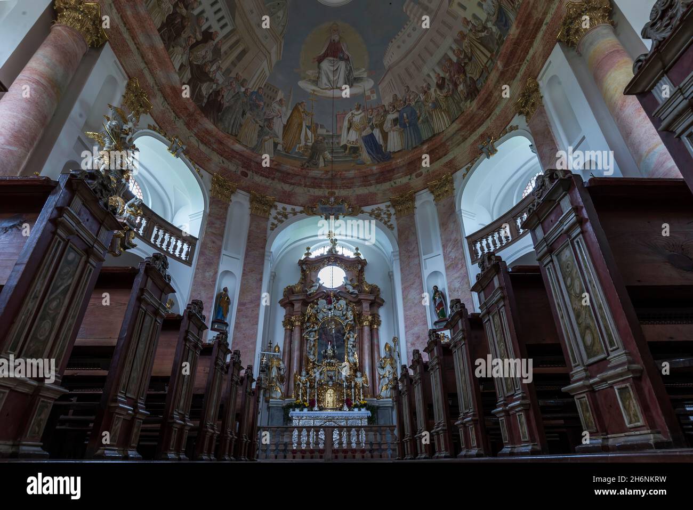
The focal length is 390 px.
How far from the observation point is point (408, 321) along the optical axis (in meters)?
13.3

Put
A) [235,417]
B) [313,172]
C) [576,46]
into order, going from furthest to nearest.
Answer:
[313,172] > [576,46] > [235,417]

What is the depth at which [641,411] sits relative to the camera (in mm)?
2225

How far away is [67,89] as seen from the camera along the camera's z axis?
330 inches

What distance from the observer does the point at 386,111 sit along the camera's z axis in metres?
16.5

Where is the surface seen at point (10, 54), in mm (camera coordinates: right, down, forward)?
(-6238, -3730, 7301)

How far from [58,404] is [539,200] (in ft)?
15.1

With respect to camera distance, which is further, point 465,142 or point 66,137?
point 465,142

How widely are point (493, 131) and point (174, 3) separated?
1071 centimetres

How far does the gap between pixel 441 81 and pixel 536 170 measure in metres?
4.83

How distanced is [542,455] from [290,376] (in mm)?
12240

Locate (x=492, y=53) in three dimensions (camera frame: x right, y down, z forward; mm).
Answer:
(4792, -6617, 12883)

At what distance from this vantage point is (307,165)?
16.8 metres

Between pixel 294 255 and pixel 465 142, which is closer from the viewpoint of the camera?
pixel 465 142

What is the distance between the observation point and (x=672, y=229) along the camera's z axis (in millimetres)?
3098

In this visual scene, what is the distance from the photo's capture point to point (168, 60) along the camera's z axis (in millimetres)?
11953

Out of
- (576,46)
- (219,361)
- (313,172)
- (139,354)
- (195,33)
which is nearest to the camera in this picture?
(139,354)

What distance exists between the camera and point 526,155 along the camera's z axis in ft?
45.1

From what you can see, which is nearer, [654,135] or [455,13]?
[654,135]

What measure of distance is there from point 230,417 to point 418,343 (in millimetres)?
6913

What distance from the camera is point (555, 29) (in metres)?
10.1

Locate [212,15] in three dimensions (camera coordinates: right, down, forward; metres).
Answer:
(-4.47, -7.97, 13.10)

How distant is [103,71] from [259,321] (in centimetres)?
821
